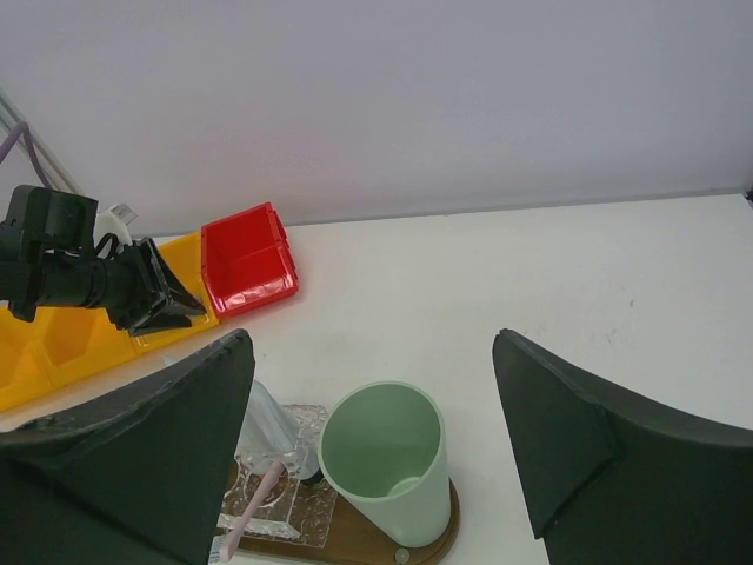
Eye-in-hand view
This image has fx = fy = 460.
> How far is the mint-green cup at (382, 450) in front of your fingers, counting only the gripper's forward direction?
5.2 cm
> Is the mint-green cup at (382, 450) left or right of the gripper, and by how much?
Right by 0.5 cm
